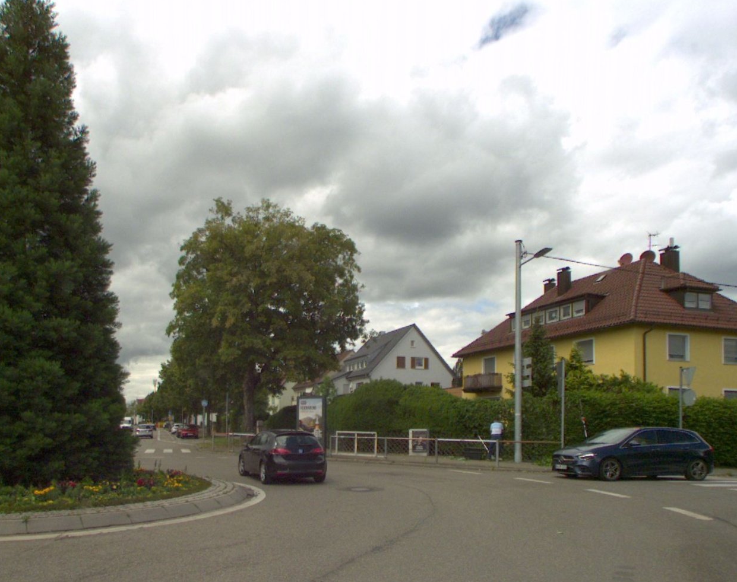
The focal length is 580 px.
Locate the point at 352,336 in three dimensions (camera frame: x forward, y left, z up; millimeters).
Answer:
(38132, 1236, -2973)

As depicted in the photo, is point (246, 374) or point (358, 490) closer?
point (358, 490)

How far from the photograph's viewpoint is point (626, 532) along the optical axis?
8.33 metres

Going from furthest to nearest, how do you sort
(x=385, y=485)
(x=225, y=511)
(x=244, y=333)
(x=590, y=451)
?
(x=244, y=333) > (x=590, y=451) > (x=385, y=485) > (x=225, y=511)

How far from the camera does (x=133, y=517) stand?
806 centimetres

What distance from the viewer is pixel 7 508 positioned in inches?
296

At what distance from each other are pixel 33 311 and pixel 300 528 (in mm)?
6968

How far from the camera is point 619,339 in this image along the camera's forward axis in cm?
3354

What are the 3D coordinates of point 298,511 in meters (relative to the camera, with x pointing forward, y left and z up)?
(9.72, 1.23, -3.83)

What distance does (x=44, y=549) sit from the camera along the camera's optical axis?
237 inches

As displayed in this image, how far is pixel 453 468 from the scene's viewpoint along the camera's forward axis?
784 inches

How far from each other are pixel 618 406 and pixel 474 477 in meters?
9.06

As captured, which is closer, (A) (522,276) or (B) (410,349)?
(A) (522,276)

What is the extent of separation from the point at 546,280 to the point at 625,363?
47.0 feet

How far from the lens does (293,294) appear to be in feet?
113

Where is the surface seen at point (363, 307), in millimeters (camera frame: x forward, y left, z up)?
(37832, 586, -1082)

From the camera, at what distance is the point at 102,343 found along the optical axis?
11.8m

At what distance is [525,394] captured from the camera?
28263 mm

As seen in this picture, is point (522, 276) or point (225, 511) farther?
point (522, 276)

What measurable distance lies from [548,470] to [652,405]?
23.0 ft

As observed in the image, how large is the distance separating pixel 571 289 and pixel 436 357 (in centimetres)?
2492

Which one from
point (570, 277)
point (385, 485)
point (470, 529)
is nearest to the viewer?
point (470, 529)

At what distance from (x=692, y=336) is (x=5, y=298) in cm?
3369
